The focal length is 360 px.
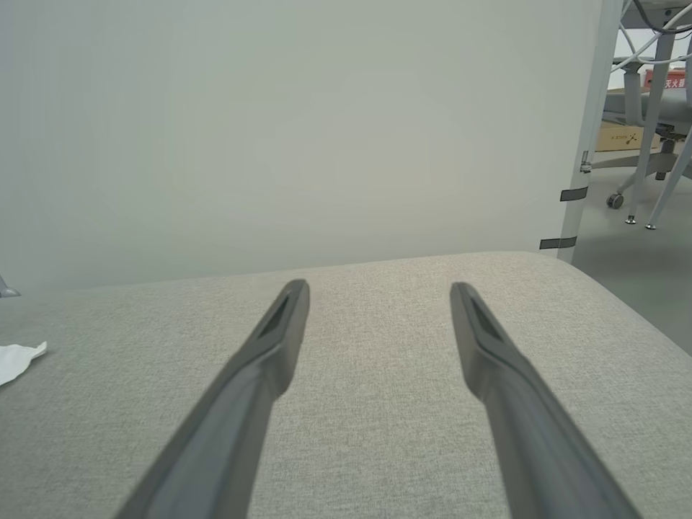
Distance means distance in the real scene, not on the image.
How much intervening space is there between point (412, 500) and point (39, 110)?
0.791 m

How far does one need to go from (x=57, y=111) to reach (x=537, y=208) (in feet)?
2.766

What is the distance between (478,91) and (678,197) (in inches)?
71.71

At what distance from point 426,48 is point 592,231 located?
4.395 ft

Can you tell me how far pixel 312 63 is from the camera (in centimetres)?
53.2

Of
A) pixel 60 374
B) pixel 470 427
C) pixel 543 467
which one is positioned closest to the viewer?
pixel 543 467

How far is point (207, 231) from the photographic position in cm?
68.8

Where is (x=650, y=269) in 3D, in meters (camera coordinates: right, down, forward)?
(1.053, 0.034, 1.142)

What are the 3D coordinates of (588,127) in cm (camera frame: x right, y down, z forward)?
(39.4, -21.5, 54.5)

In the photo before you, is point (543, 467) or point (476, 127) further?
point (476, 127)

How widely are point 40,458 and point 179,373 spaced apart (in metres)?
0.103

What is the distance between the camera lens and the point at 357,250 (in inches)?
26.74

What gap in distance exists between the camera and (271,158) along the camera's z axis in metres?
0.609

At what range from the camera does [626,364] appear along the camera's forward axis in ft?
0.916

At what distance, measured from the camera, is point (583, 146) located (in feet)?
1.832

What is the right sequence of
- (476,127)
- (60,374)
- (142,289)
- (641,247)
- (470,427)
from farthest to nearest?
(641,247) > (476,127) > (142,289) > (60,374) > (470,427)

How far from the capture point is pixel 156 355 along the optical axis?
0.335 meters

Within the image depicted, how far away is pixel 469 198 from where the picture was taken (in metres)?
0.614

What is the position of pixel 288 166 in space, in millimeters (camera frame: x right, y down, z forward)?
(-97, -160, 612)

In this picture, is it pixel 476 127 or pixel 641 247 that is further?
pixel 641 247

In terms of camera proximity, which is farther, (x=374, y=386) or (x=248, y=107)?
(x=248, y=107)

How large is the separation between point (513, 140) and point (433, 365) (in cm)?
43.9

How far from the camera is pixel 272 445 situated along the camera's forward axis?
0.793ft
